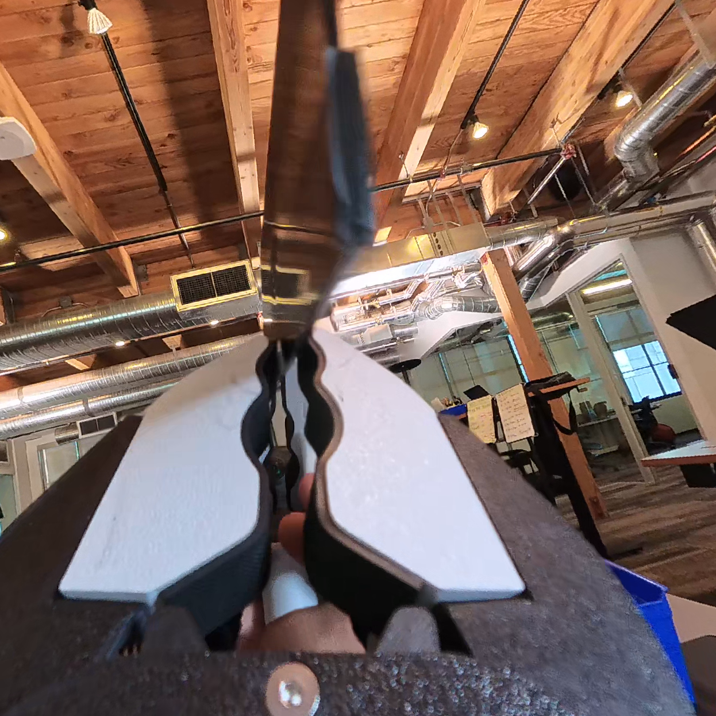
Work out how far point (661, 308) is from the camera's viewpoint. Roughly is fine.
Around 500 centimeters

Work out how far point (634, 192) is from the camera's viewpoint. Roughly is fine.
Around 456 centimeters

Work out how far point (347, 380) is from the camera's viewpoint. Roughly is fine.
Around 11 centimeters

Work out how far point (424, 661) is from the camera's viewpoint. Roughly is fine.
Around 5 centimeters

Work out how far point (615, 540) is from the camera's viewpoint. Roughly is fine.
Around 372 centimeters

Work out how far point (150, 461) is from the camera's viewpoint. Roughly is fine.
Around 8 centimeters

